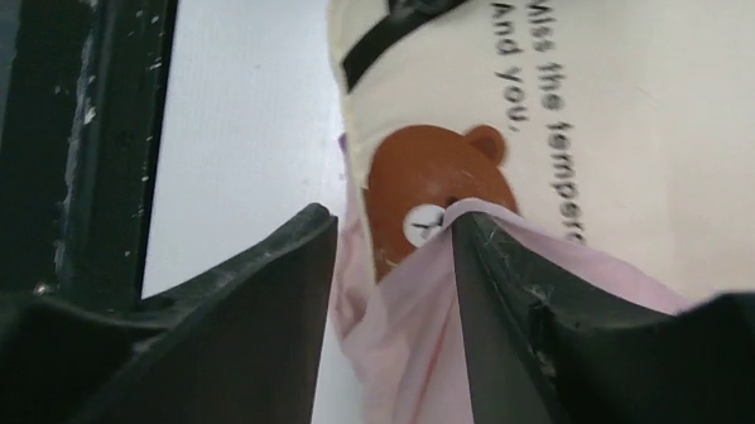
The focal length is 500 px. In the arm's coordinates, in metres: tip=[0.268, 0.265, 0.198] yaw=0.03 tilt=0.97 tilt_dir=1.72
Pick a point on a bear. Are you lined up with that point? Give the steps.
Bear: at (436, 173)
Where the gripper would land if lowered straight down: (424, 216)
Gap right in the image ≈ 0.006 m
Gap up in the image ≈ 0.022 m
Image right, in the arm's axes = (cos(yaw), sin(yaw)) = (cos(0.03), sin(0.03)) = (1.000, 0.030)
Image up, in the arm's axes = (-sin(yaw), cos(yaw)) = (-0.030, 1.000)
Move = gap right · image right + gap up · image up = 0.006 · (1.000, 0.030) + 0.022 · (-0.030, 1.000) = (0.005, 0.022) m
Goal = tip + move = (0.268, 0.265) + (0.005, 0.022) = (0.273, 0.287) m
Distance to move = √(0.005² + 0.022²) = 0.023 m
Lined up (within 0.02 m)? 0.023 ≥ 0.02, so no
